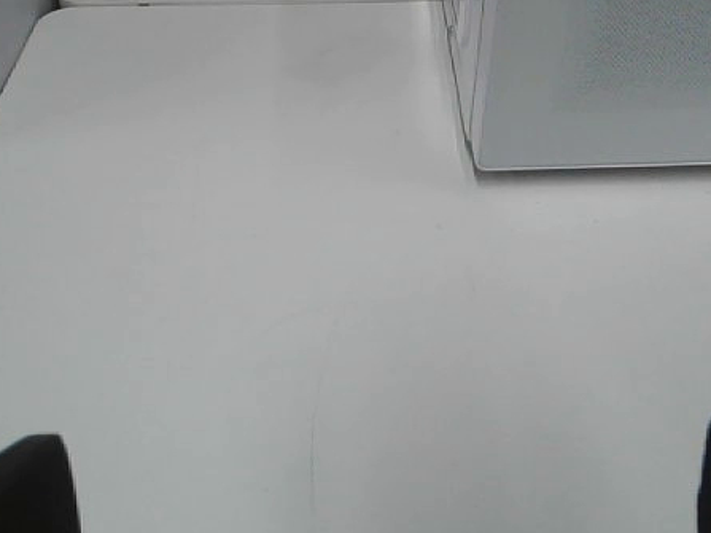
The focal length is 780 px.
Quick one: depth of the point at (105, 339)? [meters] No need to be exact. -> 0.45 meters
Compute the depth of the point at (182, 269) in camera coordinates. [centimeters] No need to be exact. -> 49 centimeters
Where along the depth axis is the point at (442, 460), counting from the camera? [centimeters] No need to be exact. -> 39 centimeters
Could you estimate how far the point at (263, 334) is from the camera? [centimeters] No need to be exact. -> 45 centimeters
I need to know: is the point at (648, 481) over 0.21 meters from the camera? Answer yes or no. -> yes
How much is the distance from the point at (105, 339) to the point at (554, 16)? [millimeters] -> 310 millimeters
